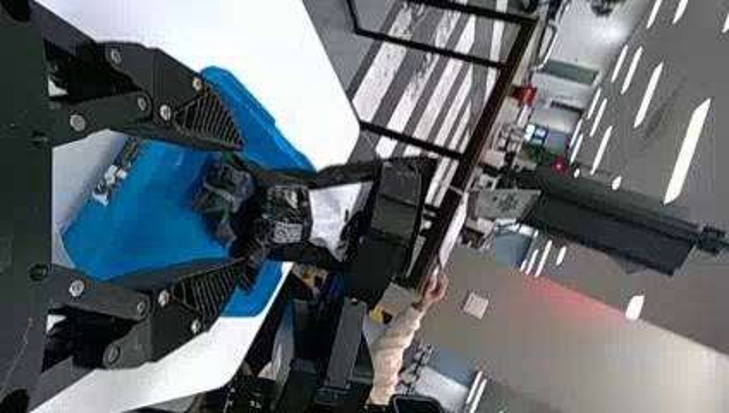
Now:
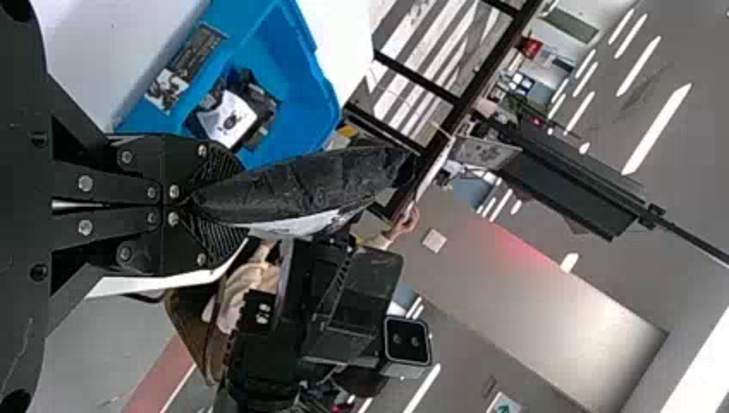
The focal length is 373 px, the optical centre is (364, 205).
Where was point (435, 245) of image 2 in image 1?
[478, 310]
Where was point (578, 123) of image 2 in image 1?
[603, 159]
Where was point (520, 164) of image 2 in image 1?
[545, 208]
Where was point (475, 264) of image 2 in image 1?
[526, 324]
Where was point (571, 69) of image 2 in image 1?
[582, 111]
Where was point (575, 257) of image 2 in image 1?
[640, 300]
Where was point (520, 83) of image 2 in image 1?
[533, 133]
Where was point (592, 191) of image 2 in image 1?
[633, 224]
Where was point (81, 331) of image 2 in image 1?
out of view
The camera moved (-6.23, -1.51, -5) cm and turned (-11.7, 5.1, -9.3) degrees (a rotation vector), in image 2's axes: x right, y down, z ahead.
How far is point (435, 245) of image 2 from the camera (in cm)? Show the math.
Same point in image 1: (478, 310)
Lens distortion: small
Corrected for the turn = (478, 310) rotated by (11.7, -5.1, 9.3) degrees = (428, 243)
Shift in x = 428 - 435 = -7 px, too small to triangulate
Estimated depth ≈ 259.7 cm
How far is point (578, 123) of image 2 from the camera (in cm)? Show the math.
Same point in image 1: (603, 159)
Lens distortion: small
Corrected for the turn = (603, 159) rotated by (11.7, -5.1, 9.3) degrees = (576, 120)
Shift in y = 120 - 123 = -3 px, too small to triangulate
Estimated depth ≈ 714.9 cm
